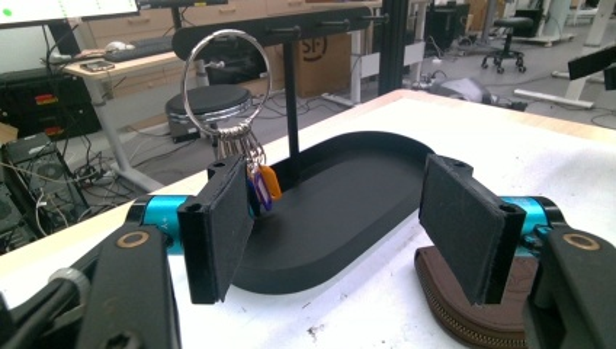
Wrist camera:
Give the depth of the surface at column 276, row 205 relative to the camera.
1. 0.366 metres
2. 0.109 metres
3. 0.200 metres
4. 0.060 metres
1.
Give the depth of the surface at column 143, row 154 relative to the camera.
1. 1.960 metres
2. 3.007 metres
1.
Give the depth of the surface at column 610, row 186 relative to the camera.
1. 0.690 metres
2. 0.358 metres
2.
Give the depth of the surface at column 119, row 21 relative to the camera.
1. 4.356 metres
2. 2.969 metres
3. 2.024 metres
3.
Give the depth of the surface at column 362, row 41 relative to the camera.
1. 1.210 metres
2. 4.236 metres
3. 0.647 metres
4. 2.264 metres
4.
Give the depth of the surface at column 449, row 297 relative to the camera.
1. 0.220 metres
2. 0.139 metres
1.
